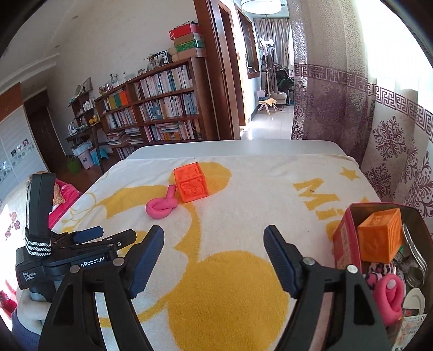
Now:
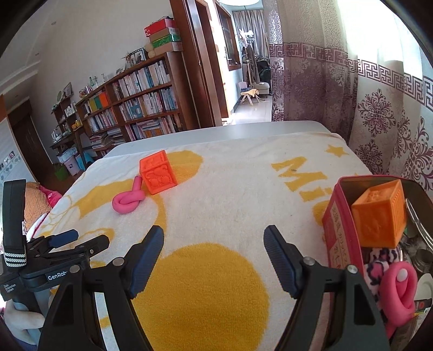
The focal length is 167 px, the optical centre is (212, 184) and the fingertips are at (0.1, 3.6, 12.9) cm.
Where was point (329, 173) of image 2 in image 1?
[342, 196]
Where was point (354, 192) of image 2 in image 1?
[360, 216]
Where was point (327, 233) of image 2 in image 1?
[336, 247]
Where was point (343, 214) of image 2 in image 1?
[350, 234]
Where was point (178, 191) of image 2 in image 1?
[210, 202]
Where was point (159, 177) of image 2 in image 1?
[194, 188]
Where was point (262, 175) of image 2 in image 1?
[284, 193]
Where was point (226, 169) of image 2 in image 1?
[253, 185]
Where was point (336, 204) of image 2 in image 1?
[345, 225]
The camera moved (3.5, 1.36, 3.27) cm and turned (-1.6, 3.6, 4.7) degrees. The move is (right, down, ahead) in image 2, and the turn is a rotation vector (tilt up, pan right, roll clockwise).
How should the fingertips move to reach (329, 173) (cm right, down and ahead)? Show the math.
In image 1: (342, 196)
Lens distortion: too large to triangulate
Estimated depth ≈ 22.9 cm
Right of the camera ≈ 19.6 cm
Down from the camera ≈ -1.8 cm
Offset = (right, down, depth) − fingertips = (19.6, -1.8, 22.9) − (0.1, 3.6, 12.9) = (19.5, -5.4, 10.0) cm
Between the fingers? no
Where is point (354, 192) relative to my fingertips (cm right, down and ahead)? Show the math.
In image 1: (360, 216)
Lens distortion: too large to triangulate
Estimated depth ≈ 14.2 cm
Right of the camera ≈ 16.5 cm
Down from the camera ≈ 0.9 cm
Offset = (right, down, depth) − fingertips = (16.5, 0.9, 14.2) − (0.1, 3.6, 12.9) = (16.4, -2.7, 1.3) cm
Between the fingers? no
